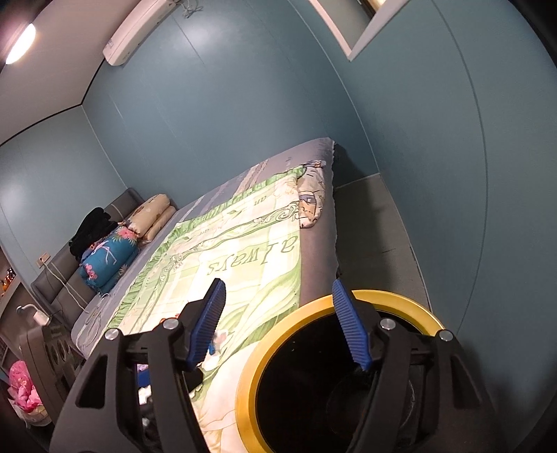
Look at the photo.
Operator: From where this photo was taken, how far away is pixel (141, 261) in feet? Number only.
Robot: 4.7
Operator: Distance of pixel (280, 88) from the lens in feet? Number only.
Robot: 4.5
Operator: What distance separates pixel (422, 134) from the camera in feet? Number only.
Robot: 1.0
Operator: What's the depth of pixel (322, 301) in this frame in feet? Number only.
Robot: 0.9
